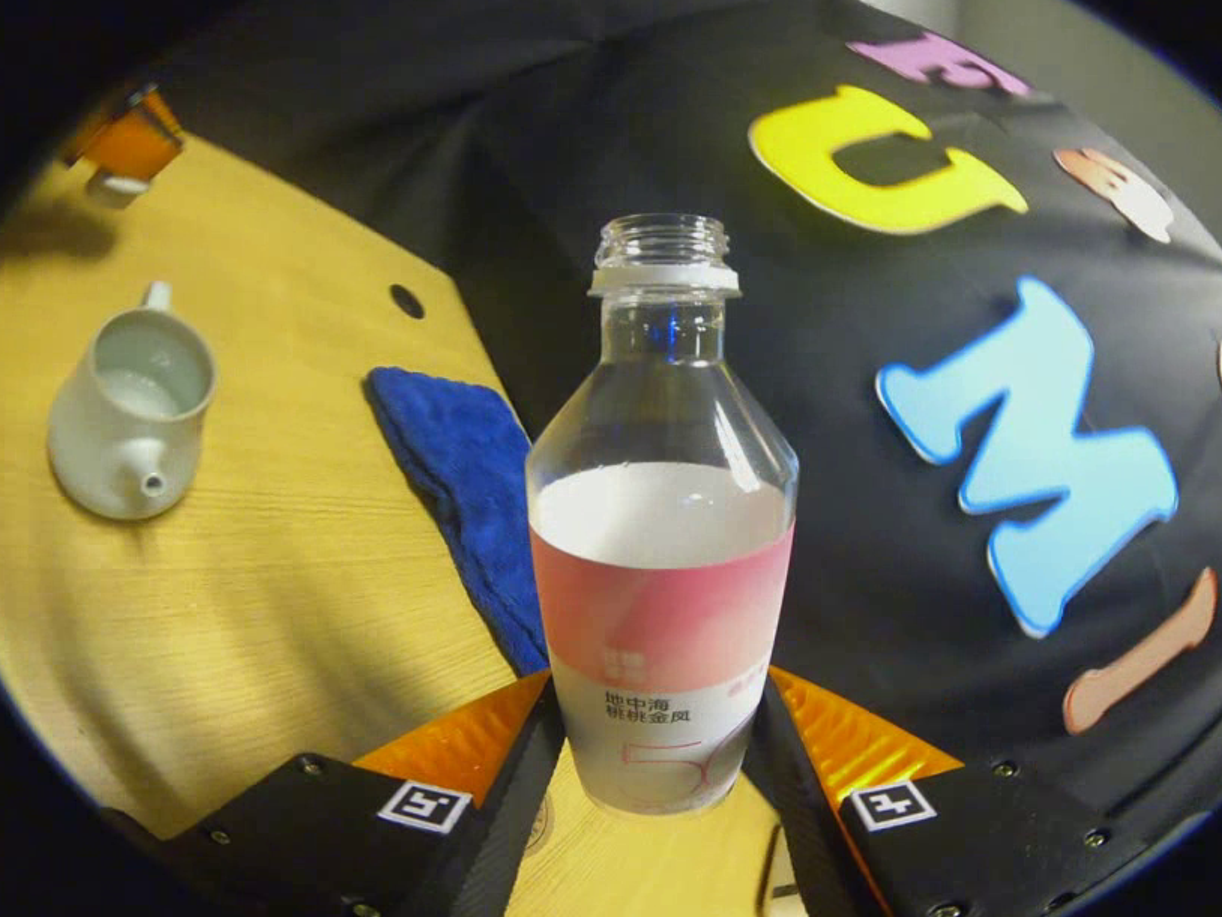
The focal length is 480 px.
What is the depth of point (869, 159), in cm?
45.5
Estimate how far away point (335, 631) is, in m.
0.183
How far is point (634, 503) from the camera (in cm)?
7.8
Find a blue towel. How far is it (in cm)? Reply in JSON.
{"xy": [449, 425], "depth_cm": 35.4}
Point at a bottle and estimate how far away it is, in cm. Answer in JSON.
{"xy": [662, 466], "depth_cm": 8.0}
